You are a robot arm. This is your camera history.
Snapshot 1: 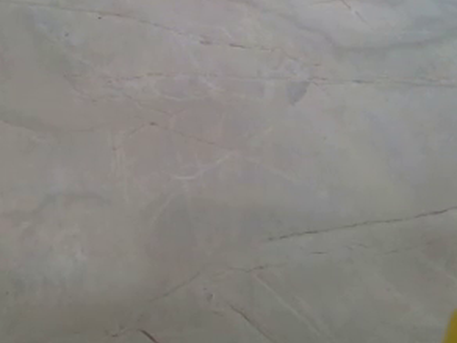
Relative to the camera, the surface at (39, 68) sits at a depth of 7.4 inches.
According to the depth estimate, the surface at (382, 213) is 6.9 inches from the camera.
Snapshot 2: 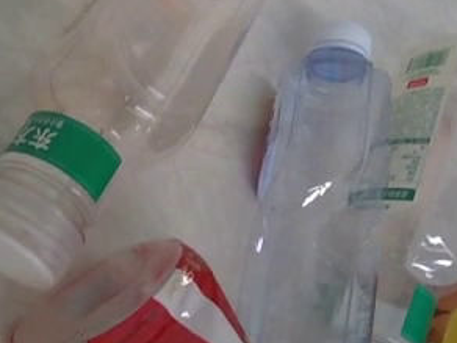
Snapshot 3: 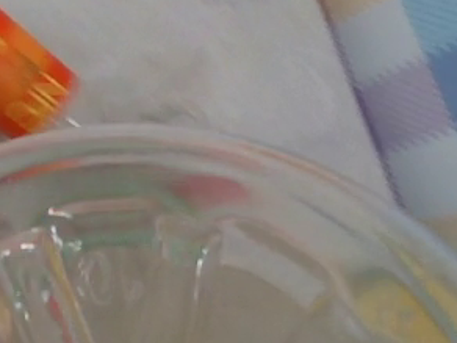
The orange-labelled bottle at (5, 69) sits 13.2 inches from the camera.
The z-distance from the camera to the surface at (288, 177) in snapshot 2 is 11.3 inches.
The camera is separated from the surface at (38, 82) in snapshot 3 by 13.7 inches.
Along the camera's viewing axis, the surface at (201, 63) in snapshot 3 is 22.0 inches out.
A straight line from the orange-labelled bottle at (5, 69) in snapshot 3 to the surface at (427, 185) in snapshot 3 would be 22.0 inches long.
